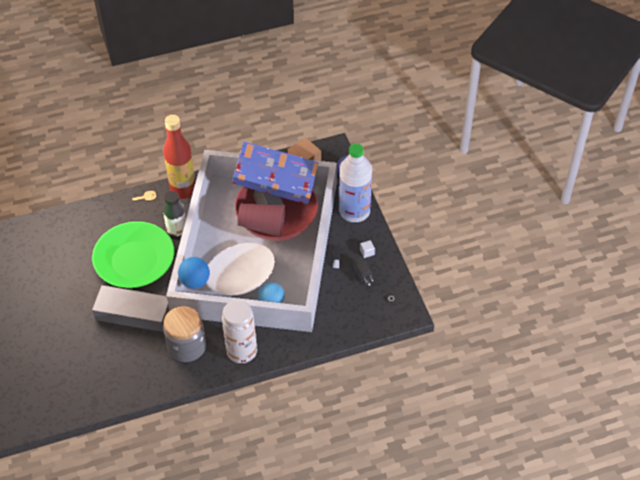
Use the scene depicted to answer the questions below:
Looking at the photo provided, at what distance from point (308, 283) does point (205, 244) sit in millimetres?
250

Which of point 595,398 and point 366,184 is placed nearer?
point 366,184

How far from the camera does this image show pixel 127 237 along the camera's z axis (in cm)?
250.7

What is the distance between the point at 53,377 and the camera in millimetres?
2309

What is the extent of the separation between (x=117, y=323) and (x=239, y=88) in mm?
1768

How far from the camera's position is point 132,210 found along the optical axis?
100.91 inches

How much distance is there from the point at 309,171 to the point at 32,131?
5.562 ft

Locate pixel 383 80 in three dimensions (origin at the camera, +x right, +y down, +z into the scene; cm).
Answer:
(22.4, -56.2, 401.5)

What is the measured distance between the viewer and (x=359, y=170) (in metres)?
2.41

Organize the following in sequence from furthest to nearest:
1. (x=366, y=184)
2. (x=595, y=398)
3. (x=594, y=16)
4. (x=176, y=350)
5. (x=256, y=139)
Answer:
(x=256, y=139) > (x=594, y=16) > (x=595, y=398) > (x=366, y=184) > (x=176, y=350)

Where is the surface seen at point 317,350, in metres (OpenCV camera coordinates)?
(-0.005, 0.227, 2.342)

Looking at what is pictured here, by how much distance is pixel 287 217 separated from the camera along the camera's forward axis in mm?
2539

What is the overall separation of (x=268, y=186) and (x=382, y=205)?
1.25m

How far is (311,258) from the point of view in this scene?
8.127ft

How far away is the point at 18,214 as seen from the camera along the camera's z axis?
367.0 centimetres

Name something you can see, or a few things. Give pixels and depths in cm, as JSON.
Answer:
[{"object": "ball", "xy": [193, 272], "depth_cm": 232.9}, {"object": "bottle", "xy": [355, 185], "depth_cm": 243.5}]

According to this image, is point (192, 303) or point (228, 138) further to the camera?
point (228, 138)

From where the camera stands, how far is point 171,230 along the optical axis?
2.49m
